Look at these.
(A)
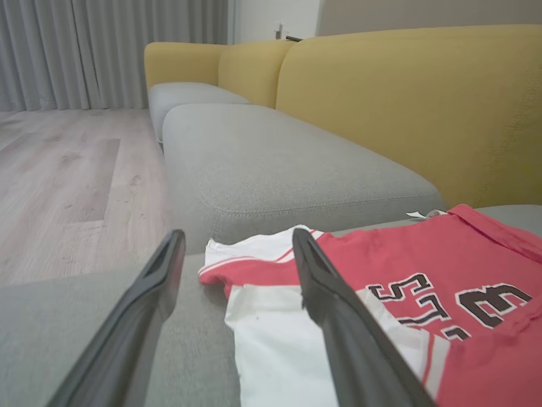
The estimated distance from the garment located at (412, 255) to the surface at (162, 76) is 254 cm.
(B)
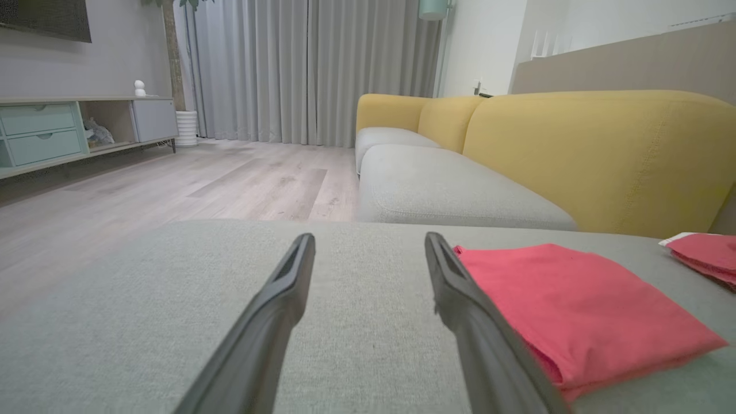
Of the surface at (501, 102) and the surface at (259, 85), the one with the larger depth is the surface at (259, 85).
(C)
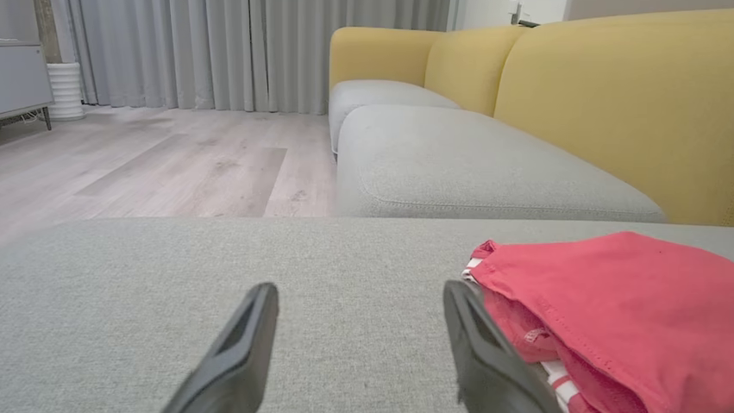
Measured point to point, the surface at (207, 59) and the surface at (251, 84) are 38 cm apart.
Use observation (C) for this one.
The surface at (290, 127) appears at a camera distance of 301 cm.
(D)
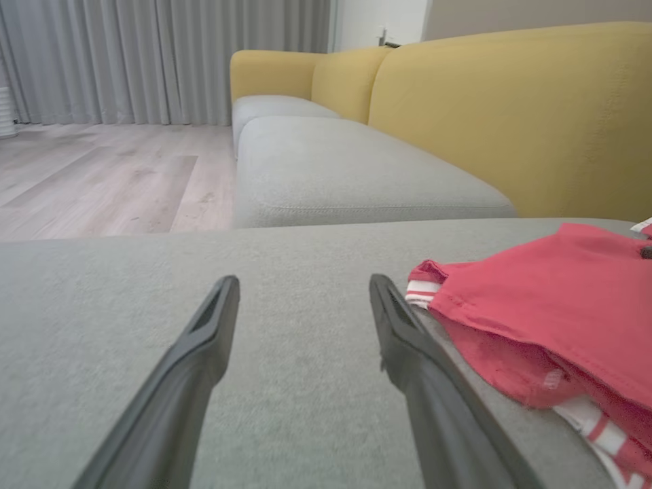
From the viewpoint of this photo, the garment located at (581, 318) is 19 cm away.
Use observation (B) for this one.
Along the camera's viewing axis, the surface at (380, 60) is 331 cm out.
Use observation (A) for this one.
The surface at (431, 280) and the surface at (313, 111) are 103 cm apart.
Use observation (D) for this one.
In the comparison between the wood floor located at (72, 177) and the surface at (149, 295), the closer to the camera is the surface at (149, 295).
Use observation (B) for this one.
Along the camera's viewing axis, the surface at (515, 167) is 111 cm out.
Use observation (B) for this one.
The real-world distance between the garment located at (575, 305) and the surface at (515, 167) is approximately 101 cm.
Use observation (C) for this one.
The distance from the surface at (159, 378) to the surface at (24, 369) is 8 cm.
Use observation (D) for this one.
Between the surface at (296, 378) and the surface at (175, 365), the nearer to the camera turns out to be the surface at (175, 365).
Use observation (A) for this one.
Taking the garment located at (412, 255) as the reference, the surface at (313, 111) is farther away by 88 cm.
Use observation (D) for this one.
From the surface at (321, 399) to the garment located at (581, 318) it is 15 cm.
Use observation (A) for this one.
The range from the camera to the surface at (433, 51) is 73 cm.
